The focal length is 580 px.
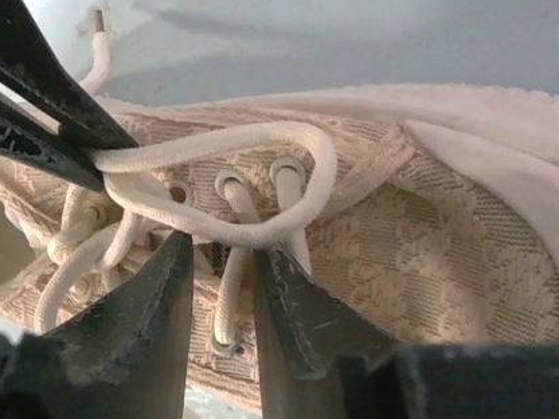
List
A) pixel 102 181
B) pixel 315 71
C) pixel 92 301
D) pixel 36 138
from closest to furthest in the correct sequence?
pixel 36 138, pixel 102 181, pixel 92 301, pixel 315 71

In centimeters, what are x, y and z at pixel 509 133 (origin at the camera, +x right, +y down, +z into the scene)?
(4.6, -1.5, 11.9)

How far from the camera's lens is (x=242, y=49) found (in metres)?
0.198

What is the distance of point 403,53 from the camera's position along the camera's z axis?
0.174 metres

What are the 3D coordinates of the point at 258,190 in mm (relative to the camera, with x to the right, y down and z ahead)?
(-5, -5, 140)

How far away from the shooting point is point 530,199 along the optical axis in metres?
0.117

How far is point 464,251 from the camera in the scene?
0.430 ft

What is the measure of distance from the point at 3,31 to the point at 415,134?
0.084 metres

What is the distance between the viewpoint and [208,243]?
5.80 inches

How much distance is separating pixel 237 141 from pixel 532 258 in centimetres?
6.5

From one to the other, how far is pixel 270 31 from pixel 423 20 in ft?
0.166

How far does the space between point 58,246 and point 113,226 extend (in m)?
0.017

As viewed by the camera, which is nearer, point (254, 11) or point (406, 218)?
point (406, 218)

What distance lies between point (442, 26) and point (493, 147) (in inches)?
2.49

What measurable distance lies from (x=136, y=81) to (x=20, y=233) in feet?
0.244

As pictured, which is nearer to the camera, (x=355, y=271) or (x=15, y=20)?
(x=15, y=20)

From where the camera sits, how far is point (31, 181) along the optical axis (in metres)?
0.162

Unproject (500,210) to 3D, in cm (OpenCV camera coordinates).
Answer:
(4.4, 0.0, 12.1)

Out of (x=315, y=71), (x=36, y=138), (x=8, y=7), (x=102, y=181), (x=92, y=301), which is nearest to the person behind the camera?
(x=8, y=7)

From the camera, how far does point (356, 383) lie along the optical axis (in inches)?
1.88

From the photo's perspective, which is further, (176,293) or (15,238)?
(15,238)

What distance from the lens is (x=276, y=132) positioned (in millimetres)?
127

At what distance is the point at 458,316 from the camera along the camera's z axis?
0.136 m
